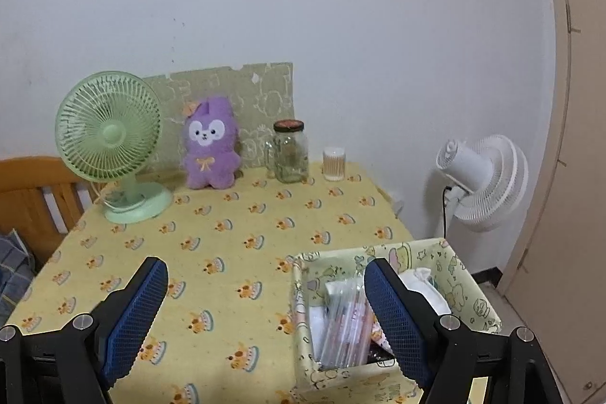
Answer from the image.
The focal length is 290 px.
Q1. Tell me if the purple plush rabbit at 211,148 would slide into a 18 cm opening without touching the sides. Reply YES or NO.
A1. YES

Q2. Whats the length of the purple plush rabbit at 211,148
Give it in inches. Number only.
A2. 8.9

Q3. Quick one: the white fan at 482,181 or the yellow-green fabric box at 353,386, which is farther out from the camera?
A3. white fan

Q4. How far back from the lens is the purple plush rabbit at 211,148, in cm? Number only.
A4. 66.8

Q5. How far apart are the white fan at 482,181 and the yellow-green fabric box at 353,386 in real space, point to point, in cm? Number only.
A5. 69.3

